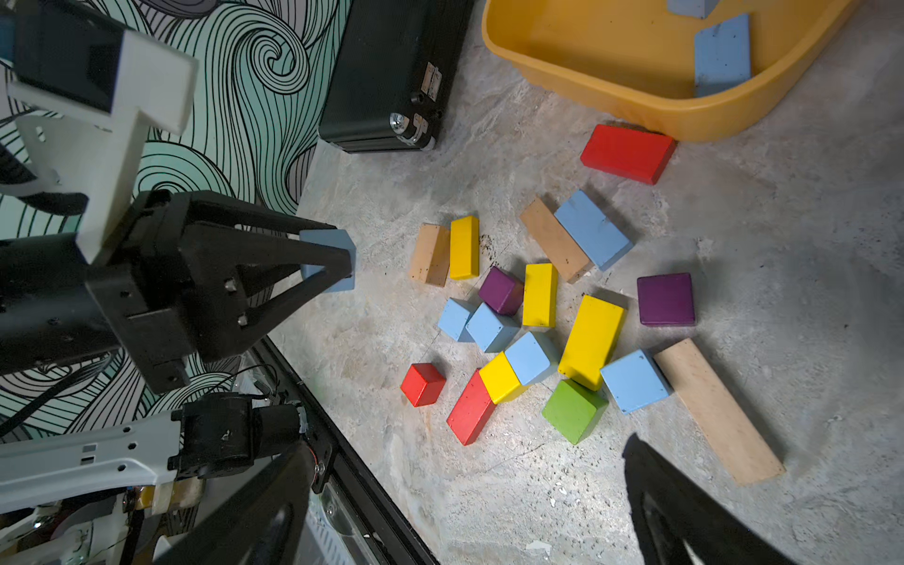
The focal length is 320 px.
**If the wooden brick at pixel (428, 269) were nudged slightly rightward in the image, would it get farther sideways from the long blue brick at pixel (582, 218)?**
no

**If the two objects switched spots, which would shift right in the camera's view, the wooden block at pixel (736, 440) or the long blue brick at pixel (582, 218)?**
the long blue brick

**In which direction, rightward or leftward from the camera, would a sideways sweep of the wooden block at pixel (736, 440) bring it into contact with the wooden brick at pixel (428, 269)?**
leftward

